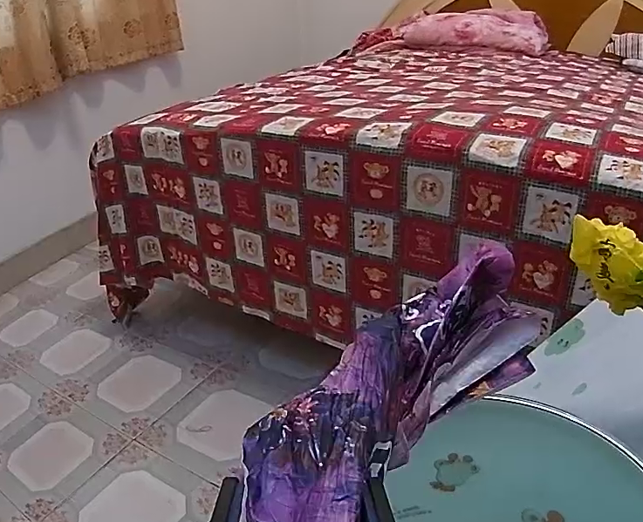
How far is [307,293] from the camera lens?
1.079 meters

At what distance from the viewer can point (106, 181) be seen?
1286 millimetres

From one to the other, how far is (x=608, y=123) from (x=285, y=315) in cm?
75.7

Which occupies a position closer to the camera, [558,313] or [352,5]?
[558,313]

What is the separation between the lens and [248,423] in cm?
111.9

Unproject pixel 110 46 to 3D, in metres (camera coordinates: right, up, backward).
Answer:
(-0.849, 0.928, -2.003)

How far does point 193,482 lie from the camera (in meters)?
0.975

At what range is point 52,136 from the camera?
1.920 meters

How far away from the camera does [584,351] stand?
0.378 meters

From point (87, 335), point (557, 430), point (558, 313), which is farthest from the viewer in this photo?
point (87, 335)

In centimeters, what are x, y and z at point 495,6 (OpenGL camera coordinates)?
(85.4, 130.3, -238.5)

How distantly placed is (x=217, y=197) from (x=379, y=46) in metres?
1.542

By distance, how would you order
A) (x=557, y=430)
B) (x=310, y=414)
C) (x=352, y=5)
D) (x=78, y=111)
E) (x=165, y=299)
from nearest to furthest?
(x=310, y=414) → (x=557, y=430) → (x=165, y=299) → (x=78, y=111) → (x=352, y=5)

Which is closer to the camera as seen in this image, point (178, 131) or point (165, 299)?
point (178, 131)

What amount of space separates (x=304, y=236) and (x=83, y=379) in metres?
0.746

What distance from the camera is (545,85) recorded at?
4.227 feet

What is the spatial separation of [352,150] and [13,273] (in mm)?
1606

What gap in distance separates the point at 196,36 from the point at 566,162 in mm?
2185

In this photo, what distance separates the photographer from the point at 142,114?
2284 mm

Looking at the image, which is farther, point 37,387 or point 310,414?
point 37,387

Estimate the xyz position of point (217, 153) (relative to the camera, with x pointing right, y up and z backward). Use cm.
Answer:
(-20.3, 21.8, -105.2)

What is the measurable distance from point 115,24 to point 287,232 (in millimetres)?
1561

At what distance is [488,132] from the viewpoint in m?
0.801
